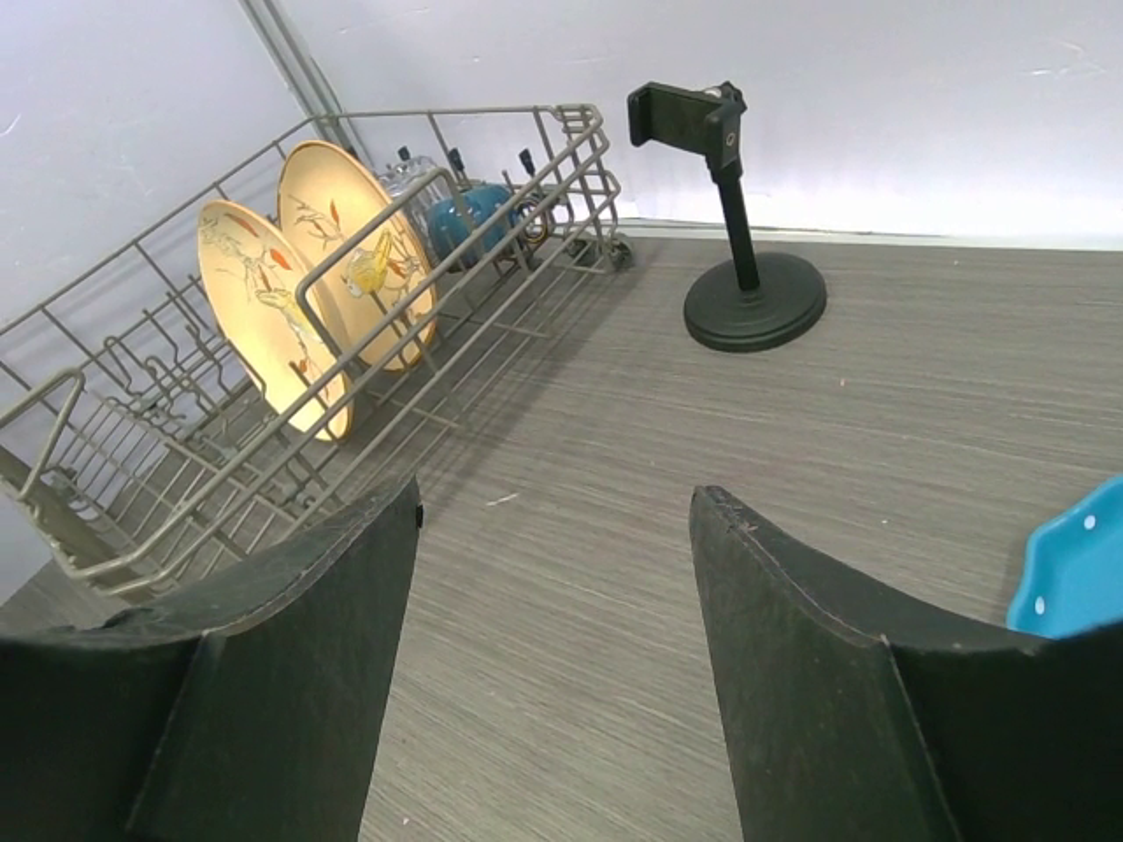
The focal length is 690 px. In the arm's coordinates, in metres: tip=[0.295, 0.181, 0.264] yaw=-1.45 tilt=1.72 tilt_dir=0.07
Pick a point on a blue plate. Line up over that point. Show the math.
Blue plate: pixel (1071, 592)
Spot straight below the gripper: below the picture
Error right in the picture ≈ 0.175 m
Error up in the picture ≈ 0.091 m
Picture right, in the arm's axes = (cos(yaw), sin(yaw)) = (cos(-1.45), sin(-1.45)) = (0.121, -0.993)
Picture up, in the arm's axes = (-sin(yaw), cos(yaw)) = (0.993, 0.121)
Move = error right × picture right + error up × picture up = 0.175 × (0.121, -0.993) + 0.091 × (0.993, 0.121) = (0.112, -0.163) m
New position = tip + move = (0.295, 0.181) + (0.112, -0.163) = (0.407, 0.018) m
Length of the move = √(0.112² + (-0.163)²) = 0.198 m
Lined up already (within 0.02 m)? 0.198 ≥ 0.02, so no
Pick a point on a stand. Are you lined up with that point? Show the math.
Stand: pixel (755, 302)
Spot straight below the gripper: below the picture
Error right in the picture ≈ 0.084 m
Error up in the picture ≈ 0.362 m
Picture right, in the arm's axes = (cos(yaw), sin(yaw)) = (cos(-1.45), sin(-1.45)) = (0.121, -0.993)
Picture up, in the arm's axes = (-sin(yaw), cos(yaw)) = (0.993, 0.121)
Move = error right × picture right + error up × picture up = 0.084 × (0.121, -0.993) + 0.362 × (0.993, 0.121) = (0.370, -0.040) m
New position = tip + move = (0.295, 0.181) + (0.370, -0.040) = (0.665, 0.141) m
Length of the move = √(0.370² + (-0.040)²) = 0.372 m
Lined up (within 0.02 m)? 0.372 ≥ 0.02, so no
